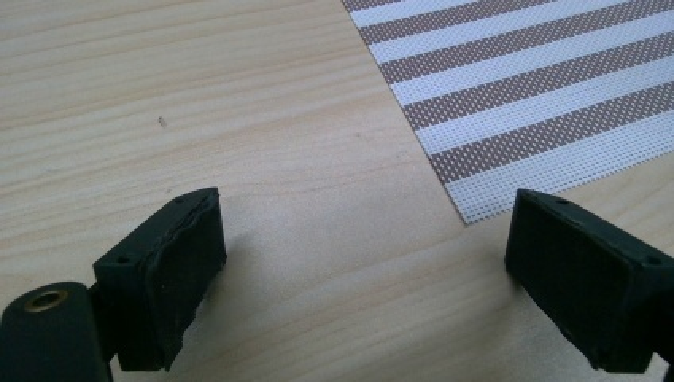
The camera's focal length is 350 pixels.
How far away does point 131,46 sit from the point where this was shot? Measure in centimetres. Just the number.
14.2
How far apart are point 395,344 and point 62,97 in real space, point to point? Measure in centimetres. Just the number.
14.6
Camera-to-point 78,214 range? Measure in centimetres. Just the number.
10.7
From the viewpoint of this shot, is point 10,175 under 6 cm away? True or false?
False.
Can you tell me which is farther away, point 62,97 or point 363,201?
point 62,97
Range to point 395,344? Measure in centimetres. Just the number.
9.0
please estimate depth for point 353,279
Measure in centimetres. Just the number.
9.8
